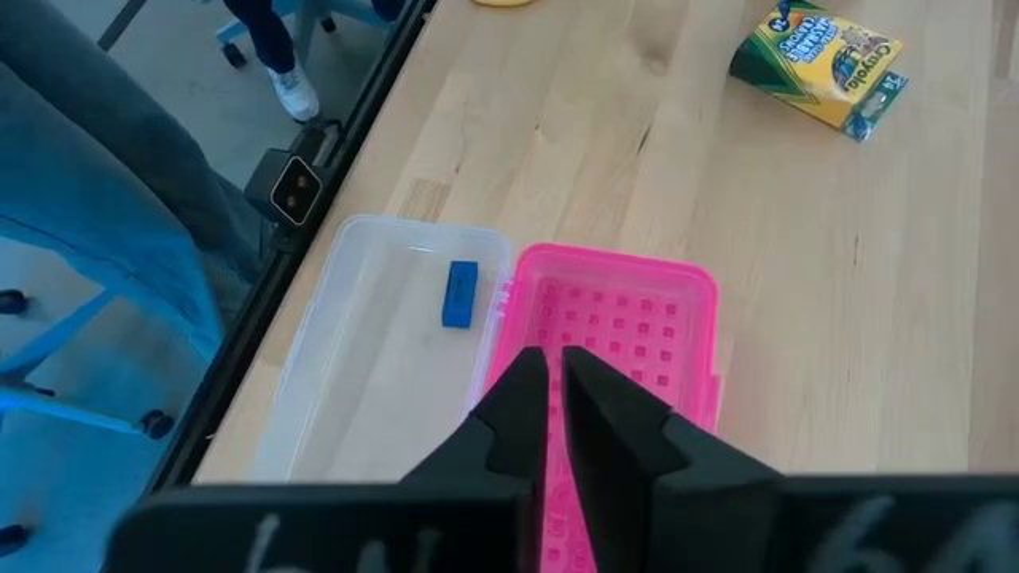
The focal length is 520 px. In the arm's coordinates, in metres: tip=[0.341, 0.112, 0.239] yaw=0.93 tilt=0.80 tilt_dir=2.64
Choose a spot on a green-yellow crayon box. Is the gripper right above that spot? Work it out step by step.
Green-yellow crayon box: at (812, 56)
Going straight down, the gripper lands at: (575, 470)
Gap right in the picture: about 0.196 m
Gap up in the picture: about 0.293 m
Picture right, in the arm's axes = (cos(yaw), sin(yaw)) = (cos(0.93), sin(0.93)) = (0.598, 0.802)
Picture up, in the arm's axes = (-sin(yaw), cos(yaw)) = (-0.802, 0.598)
Move = gap right * picture right + gap up * picture up = 0.196 * (0.598, 0.802) + 0.293 * (-0.802, 0.598) = (-0.118, 0.332) m
Target = tip + move = (0.341, 0.112) + (-0.118, 0.332) = (0.223, 0.444) m
Length of the move = sqrt((-0.118)^2 + 0.332^2) = 0.352 m
Lined up (within 0.02 m)? 0.352 >= 0.02, so no
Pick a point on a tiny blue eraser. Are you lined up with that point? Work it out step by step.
Tiny blue eraser: at (457, 304)
Going straight down, the gripper lands at: (575, 470)
Gap right in the picture: about -0.079 m
Gap up in the picture: about 0.112 m
Picture right, in the arm's axes = (cos(yaw), sin(yaw)) = (cos(0.93), sin(0.93)) = (0.598, 0.802)
Picture up, in the arm's axes = (-sin(yaw), cos(yaw)) = (-0.802, 0.598)
Move = gap right * picture right + gap up * picture up = -0.079 * (0.598, 0.802) + 0.112 * (-0.802, 0.598) = (-0.137, 0.004) m
Target = tip + move = (0.341, 0.112) + (-0.137, 0.004) = (0.204, 0.116) m
Length of the move = sqrt((-0.137)^2 + 0.004^2) = 0.137 m
Lined up (within 0.02 m)? 0.137 >= 0.02, so no
